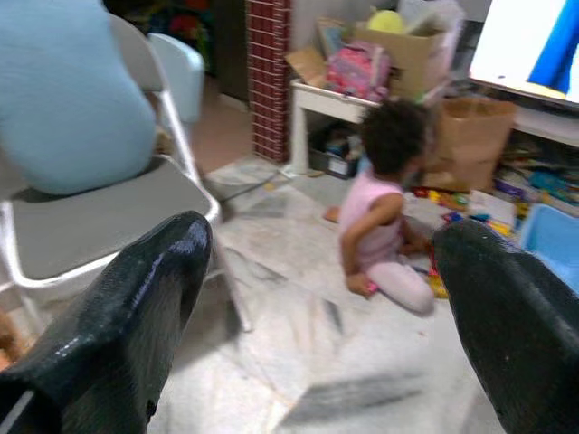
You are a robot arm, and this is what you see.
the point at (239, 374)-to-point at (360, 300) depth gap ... 7.1 inches
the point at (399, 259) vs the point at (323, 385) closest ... the point at (323, 385)
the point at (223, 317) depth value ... 40.1 inches
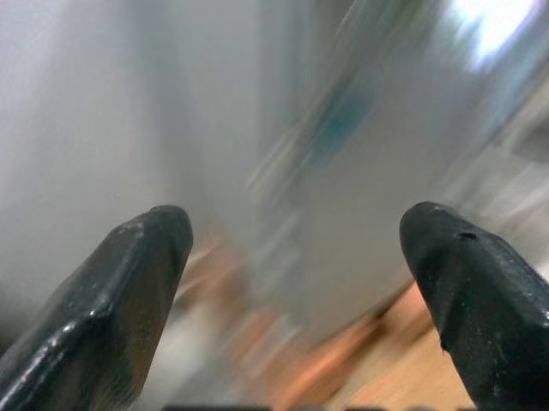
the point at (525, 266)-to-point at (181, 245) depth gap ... 1.1 inches
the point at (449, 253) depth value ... 3.1 inches
